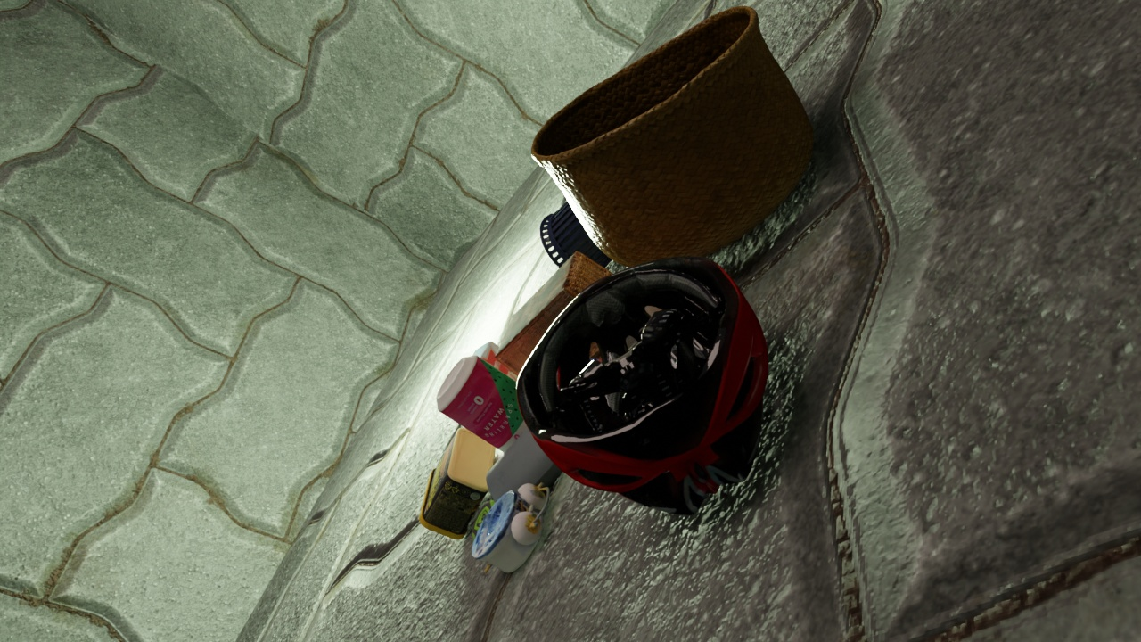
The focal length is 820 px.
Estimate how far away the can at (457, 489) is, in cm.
121.2
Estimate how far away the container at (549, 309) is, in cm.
119.0
